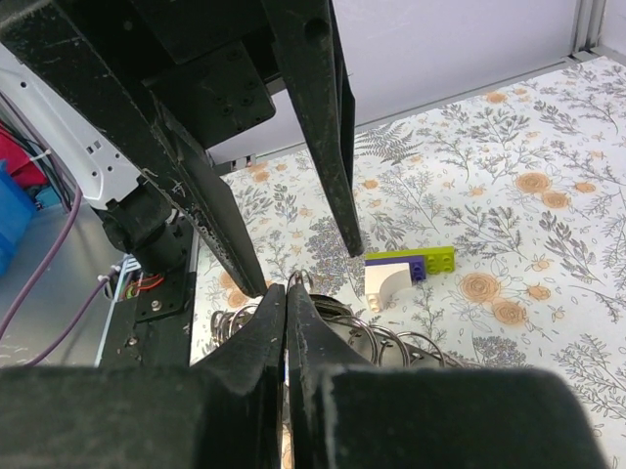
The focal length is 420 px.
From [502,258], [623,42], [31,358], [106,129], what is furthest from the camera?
[623,42]

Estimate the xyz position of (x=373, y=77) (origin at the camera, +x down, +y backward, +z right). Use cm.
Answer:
(-29.1, -79.3, 11.0)

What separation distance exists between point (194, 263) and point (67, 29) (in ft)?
1.691

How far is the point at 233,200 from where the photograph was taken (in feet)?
0.563

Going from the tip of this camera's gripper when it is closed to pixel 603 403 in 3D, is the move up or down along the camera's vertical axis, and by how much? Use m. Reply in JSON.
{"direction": "down", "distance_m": 0.118}

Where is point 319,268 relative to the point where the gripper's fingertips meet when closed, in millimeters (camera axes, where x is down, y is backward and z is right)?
(23, -389, 16)

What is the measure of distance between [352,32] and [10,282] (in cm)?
72.8

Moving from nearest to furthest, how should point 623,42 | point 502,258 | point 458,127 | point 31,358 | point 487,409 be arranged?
point 487,409 < point 502,258 < point 31,358 < point 458,127 < point 623,42

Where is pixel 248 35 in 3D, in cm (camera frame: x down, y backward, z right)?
(-7.3, -15.4, -2.4)

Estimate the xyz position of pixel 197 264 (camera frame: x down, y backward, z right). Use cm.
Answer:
(4.3, -60.5, -16.9)

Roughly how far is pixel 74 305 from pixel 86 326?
0.059 m

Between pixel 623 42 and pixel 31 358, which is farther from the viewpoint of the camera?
pixel 623 42

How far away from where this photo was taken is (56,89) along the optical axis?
0.406 ft

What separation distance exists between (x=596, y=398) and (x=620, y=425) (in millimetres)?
24

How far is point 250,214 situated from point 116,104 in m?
0.526

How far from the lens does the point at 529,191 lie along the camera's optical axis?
54.1 centimetres

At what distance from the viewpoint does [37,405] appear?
3.1cm

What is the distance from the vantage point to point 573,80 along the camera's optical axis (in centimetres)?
68.8

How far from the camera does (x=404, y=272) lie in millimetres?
463

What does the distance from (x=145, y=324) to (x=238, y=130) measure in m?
0.426

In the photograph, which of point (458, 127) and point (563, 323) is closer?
point (563, 323)

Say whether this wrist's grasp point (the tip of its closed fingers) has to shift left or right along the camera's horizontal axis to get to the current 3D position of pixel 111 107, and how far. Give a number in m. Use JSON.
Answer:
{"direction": "left", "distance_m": 0.055}

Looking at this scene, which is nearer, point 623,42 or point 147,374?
point 147,374

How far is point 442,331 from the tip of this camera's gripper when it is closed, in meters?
0.327

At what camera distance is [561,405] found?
3.3cm

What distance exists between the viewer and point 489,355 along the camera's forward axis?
1.328 ft

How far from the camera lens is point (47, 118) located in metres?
0.418
